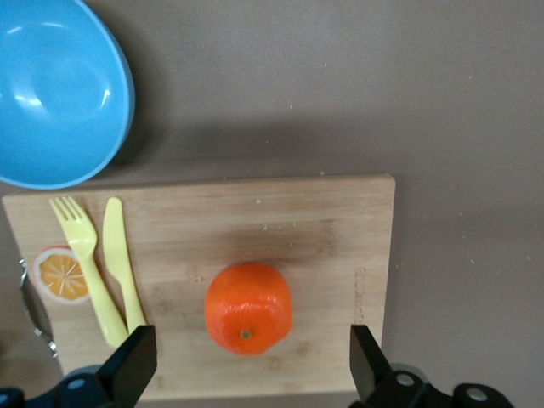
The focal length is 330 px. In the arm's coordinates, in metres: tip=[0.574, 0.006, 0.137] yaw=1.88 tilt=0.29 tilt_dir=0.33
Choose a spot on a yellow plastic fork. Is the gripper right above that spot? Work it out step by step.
Yellow plastic fork: at (78, 229)
Spot straight below the gripper: (261, 223)
Gap right in the picture ≈ -0.155 m
Gap up in the picture ≈ 0.001 m
Picture right, in the arm's axes = (cos(yaw), sin(yaw)) = (cos(1.88), sin(1.88)) = (-0.304, 0.953)
Picture up, in the arm's axes = (-sin(yaw), cos(yaw)) = (-0.953, -0.304)
Move = gap right * picture right + gap up * picture up = -0.155 * (-0.304, 0.953) + 0.001 * (-0.953, -0.304) = (0.046, -0.148) m
Target = tip + move = (0.574, 0.006) + (0.046, -0.148) = (0.620, -0.142) m
Distance to move = sqrt(0.046^2 + (-0.148)^2) = 0.155 m
Lined up (within 0.02 m)? 0.155 >= 0.02, so no
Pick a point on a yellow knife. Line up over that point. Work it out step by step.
Yellow knife: at (114, 237)
Spot straight below the gripper: (261, 223)
Gap right in the picture ≈ -0.128 m
Gap up in the picture ≈ -0.009 m
Picture right, in the arm's axes = (cos(yaw), sin(yaw)) = (cos(1.88), sin(1.88)) = (-0.304, 0.953)
Picture up, in the arm's axes = (-sin(yaw), cos(yaw)) = (-0.953, -0.304)
Move = gap right * picture right + gap up * picture up = -0.128 * (-0.304, 0.953) + (-0.009) * (-0.953, -0.304) = (0.047, -0.119) m
Target = tip + move = (0.574, 0.006) + (0.047, -0.119) = (0.621, -0.113) m
Distance to move = sqrt(0.047^2 + (-0.119)^2) = 0.128 m
Lined up to begin with (within 0.02 m)? 0.128 >= 0.02, so no
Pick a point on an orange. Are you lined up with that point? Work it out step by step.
Orange: at (248, 309)
Spot straight below the gripper: (261, 223)
Gap right in the picture ≈ -0.010 m
Gap up in the picture ≈ -0.048 m
Picture right, in the arm's axes = (cos(yaw), sin(yaw)) = (cos(1.88), sin(1.88)) = (-0.304, 0.953)
Picture up, in the arm's axes = (-sin(yaw), cos(yaw)) = (-0.953, -0.304)
Move = gap right * picture right + gap up * picture up = -0.010 * (-0.304, 0.953) + (-0.048) * (-0.953, -0.304) = (0.049, 0.005) m
Target = tip + move = (0.574, 0.006) + (0.049, 0.005) = (0.623, 0.011) m
Distance to move = sqrt(0.049^2 + 0.005^2) = 0.049 m
Lined up (within 0.02 m)? 0.049 >= 0.02, so no
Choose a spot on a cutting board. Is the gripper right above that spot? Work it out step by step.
Cutting board: at (320, 229)
Spot straight below the gripper: (261, 223)
Gap right in the picture ≈ 0.050 m
Gap up in the picture ≈ -0.007 m
Picture right, in the arm's axes = (cos(yaw), sin(yaw)) = (cos(1.88), sin(1.88)) = (-0.304, 0.953)
Picture up, in the arm's axes = (-sin(yaw), cos(yaw)) = (-0.953, -0.304)
Move = gap right * picture right + gap up * picture up = 0.050 * (-0.304, 0.953) + (-0.007) * (-0.953, -0.304) = (-0.009, 0.050) m
Target = tip + move = (0.574, 0.006) + (-0.009, 0.050) = (0.565, 0.056) m
Distance to move = sqrt((-0.009)^2 + 0.050^2) = 0.051 m
Lined up (within 0.02 m)? 0.051 >= 0.02, so no
